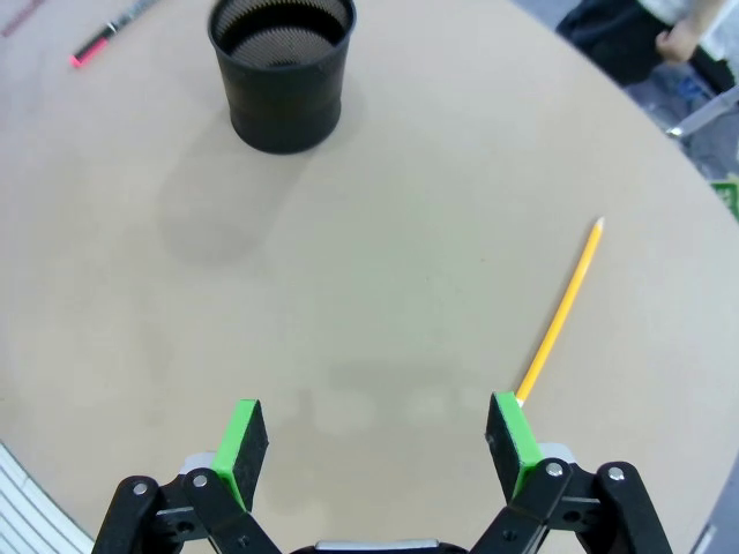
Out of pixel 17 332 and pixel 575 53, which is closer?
pixel 17 332

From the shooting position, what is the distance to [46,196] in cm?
25.0

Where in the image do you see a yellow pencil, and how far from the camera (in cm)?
(562, 309), 28.7 cm

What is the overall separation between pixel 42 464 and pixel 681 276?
1.833ft

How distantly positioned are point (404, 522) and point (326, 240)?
19.8 cm

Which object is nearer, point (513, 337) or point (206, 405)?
point (206, 405)

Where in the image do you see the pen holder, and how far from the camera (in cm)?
[283, 69], 18.8 cm

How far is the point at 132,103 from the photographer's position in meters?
0.270

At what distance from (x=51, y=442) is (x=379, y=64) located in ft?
1.255

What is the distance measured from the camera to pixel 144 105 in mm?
272

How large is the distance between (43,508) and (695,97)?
8.167 feet

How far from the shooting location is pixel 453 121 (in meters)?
0.304

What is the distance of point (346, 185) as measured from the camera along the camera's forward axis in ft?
0.929

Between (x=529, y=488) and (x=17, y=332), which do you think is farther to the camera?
(x=17, y=332)

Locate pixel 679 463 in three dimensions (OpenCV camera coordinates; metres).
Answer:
(0.287, 0.165, 0.287)

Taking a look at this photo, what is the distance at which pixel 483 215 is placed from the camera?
0.294 m

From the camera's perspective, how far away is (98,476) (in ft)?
0.742

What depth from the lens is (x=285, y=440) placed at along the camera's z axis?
0.251 m

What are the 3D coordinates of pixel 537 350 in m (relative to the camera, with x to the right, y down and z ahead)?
(0.121, 0.046, 0.284)
